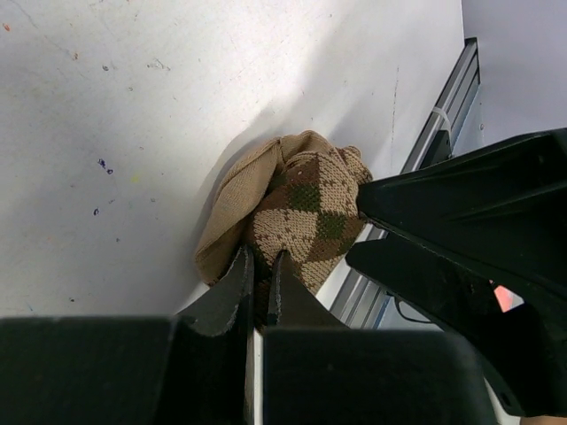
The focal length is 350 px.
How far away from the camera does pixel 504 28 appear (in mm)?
461

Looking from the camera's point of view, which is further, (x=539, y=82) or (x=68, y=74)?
(x=539, y=82)

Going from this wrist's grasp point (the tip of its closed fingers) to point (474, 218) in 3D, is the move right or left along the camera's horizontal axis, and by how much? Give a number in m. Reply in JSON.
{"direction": "right", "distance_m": 0.081}

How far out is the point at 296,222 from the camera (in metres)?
0.142

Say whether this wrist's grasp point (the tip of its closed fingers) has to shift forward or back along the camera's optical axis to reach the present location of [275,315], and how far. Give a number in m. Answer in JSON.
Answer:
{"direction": "back", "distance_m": 0.069}

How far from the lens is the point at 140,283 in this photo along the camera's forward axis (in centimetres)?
13.7

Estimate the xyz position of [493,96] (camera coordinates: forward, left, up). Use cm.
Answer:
(53.6, -33.0, 18.6)

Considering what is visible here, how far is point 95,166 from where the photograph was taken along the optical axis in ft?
0.389

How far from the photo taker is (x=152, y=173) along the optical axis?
0.444 feet

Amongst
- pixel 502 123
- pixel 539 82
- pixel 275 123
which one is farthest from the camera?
pixel 502 123

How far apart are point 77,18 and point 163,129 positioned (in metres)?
0.044

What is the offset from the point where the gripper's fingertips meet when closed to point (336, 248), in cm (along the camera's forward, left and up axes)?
(0.4, -3.0, 0.3)

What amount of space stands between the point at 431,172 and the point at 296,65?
3.94 inches

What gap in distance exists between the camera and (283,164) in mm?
160

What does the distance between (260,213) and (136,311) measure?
0.063 m

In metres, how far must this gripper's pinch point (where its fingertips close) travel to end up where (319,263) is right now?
0.023

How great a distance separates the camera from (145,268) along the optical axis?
138 millimetres

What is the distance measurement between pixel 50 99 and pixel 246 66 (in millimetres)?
89

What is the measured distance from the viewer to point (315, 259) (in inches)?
5.93

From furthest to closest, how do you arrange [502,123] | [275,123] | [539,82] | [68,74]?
1. [502,123]
2. [539,82]
3. [275,123]
4. [68,74]

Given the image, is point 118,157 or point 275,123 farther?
point 275,123

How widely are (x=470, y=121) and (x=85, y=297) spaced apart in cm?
55.2

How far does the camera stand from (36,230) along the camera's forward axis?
0.352 feet

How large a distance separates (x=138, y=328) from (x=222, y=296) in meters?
0.059

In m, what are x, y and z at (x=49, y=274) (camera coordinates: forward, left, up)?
(0.111, 0.076, -0.020)

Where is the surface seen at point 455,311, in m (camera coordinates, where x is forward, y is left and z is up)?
(0.186, -0.094, -0.052)
